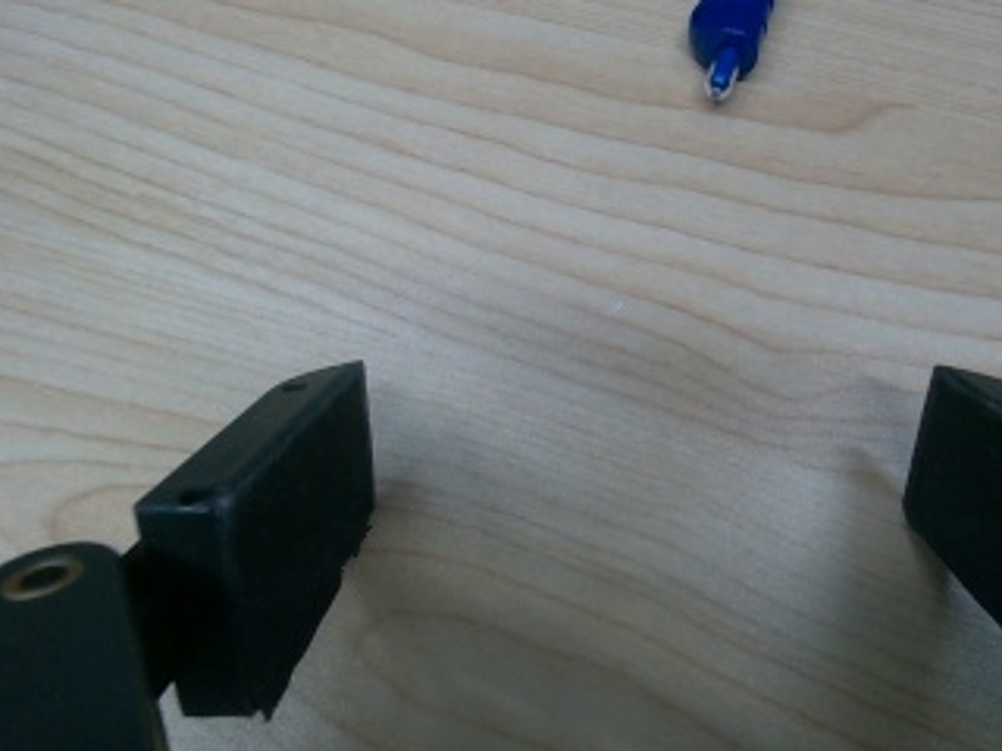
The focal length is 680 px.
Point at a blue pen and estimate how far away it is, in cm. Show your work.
Position in the image: (718, 42)
Edges: (693, 51), (756, 51)
Size in the image = 756 − 693 = 63 px
Actual size ≈ 1.3 cm
Distance = focal length × actual size / size in the image = 680 × 1.3 / 63 = 14.0 cm
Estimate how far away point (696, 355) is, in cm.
11.5
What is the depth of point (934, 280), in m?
0.122
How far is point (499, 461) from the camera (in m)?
0.108
